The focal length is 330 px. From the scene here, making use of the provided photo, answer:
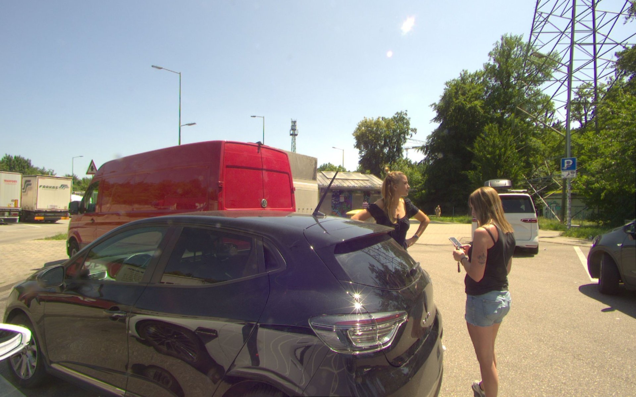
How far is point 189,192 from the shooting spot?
17.3 feet

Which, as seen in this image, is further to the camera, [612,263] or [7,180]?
[7,180]

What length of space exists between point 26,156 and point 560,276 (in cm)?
9147

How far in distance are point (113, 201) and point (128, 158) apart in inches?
37.9

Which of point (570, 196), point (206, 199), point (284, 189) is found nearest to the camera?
point (206, 199)

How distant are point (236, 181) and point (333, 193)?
2448 cm

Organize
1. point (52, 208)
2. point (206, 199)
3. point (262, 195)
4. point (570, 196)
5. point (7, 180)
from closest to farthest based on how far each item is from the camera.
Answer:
point (206, 199)
point (262, 195)
point (7, 180)
point (52, 208)
point (570, 196)

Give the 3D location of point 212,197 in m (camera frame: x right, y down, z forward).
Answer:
(-1.60, -0.11, 4.92)

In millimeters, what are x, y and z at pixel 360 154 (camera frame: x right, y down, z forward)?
(8790, -10121, 68409)

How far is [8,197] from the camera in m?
24.8

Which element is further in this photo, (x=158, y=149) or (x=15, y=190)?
(x=15, y=190)

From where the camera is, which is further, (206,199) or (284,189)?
(284,189)

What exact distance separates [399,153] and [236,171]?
63435 mm

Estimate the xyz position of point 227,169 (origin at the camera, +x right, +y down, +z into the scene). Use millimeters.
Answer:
(-1408, -527, 5030)

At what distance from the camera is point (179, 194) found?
5420 mm

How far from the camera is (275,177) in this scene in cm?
578

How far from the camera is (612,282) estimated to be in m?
5.22

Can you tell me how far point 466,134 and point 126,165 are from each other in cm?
5009

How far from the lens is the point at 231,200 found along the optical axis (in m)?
5.03

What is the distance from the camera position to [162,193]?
5767 mm

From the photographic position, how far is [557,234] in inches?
659

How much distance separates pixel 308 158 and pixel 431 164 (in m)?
50.3

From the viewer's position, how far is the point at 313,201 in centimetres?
940
